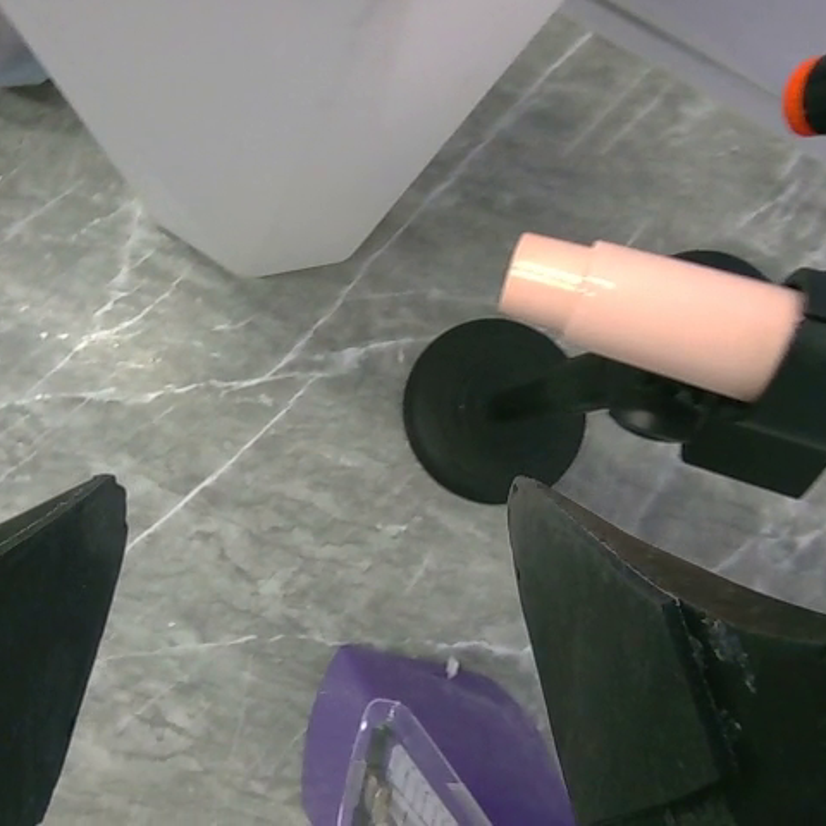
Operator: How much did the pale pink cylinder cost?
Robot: I can't tell what it cost from the photo.
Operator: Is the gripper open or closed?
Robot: It is open.
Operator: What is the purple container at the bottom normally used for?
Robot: It is normally used for holding or storing things.
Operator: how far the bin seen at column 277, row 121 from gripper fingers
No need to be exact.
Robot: About 11 cm.
